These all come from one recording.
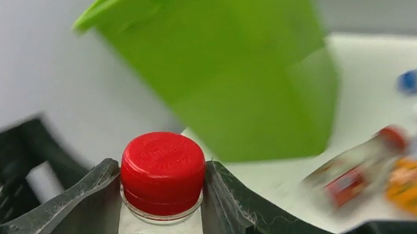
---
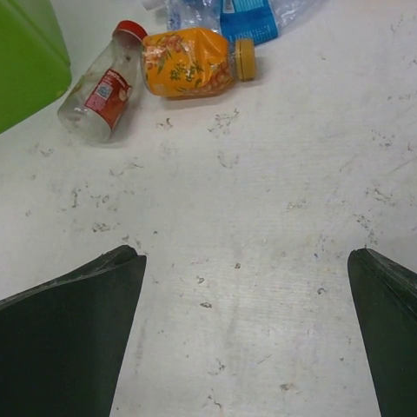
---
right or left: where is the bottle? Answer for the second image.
left
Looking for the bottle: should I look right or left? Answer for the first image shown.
right
